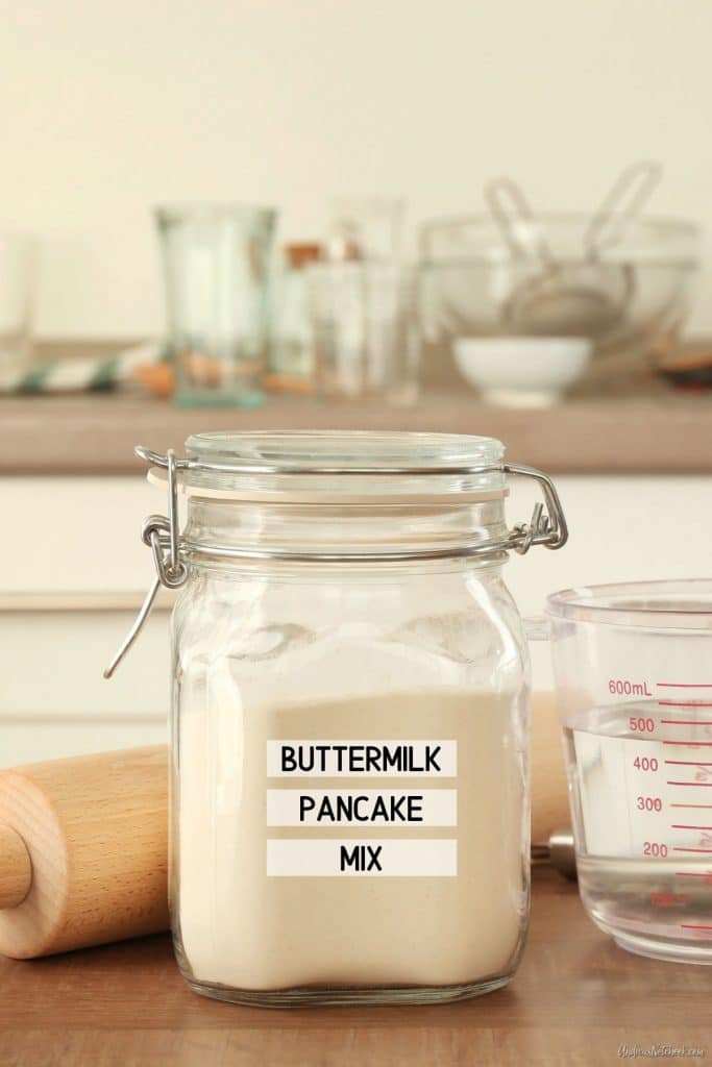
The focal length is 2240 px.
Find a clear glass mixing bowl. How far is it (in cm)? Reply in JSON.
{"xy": [512, 280], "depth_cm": 191.8}
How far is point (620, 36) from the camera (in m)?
2.15
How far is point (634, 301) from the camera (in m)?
1.93
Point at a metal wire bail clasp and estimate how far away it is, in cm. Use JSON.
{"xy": [162, 551], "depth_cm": 71.2}
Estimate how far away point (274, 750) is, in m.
0.66
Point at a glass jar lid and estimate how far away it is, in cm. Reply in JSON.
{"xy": [341, 465], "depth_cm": 66.7}
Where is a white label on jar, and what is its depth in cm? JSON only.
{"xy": [361, 858], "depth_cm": 66.4}
